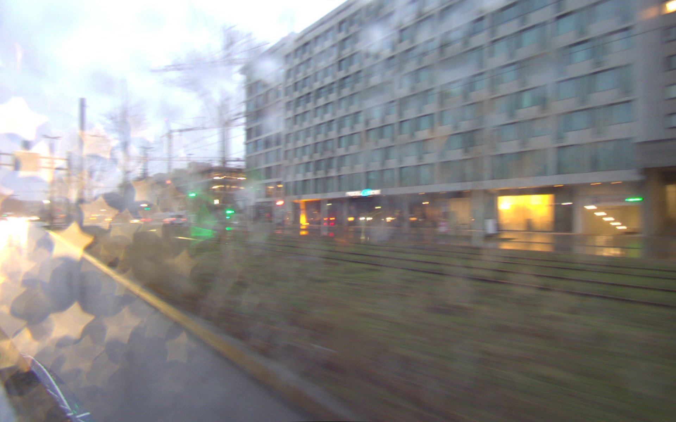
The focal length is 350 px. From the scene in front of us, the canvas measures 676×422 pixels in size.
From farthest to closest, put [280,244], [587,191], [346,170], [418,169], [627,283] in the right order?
[346,170], [418,169], [587,191], [280,244], [627,283]

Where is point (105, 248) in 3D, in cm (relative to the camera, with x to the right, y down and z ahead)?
(-914, 152, 1411)

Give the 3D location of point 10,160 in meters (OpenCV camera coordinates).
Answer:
(-28.62, -4.25, 31.14)

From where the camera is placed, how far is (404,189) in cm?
4277

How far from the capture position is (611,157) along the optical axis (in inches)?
1170

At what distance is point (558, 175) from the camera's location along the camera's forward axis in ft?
99.9

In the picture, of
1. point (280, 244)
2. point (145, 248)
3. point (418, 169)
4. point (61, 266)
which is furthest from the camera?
point (418, 169)

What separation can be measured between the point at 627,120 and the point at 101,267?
35.1 metres

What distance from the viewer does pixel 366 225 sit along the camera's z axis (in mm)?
62677

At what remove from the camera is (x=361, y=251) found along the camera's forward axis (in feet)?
42.1

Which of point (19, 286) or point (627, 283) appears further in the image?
point (19, 286)

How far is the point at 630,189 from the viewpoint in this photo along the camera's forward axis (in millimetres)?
28536

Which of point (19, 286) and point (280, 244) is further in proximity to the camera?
point (280, 244)

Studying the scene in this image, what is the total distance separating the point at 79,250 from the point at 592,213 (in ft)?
132

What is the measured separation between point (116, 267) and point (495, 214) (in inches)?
1397

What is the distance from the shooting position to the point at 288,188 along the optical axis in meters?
62.0

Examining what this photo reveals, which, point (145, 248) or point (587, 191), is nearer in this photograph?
point (145, 248)

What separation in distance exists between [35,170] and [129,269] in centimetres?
3347

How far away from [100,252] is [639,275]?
1581cm

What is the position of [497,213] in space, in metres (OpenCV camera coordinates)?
(17.01, 0.36, 36.30)

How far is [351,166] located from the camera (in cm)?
5043

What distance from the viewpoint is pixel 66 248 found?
51.6 ft

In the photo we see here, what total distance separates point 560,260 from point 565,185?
26.4 metres
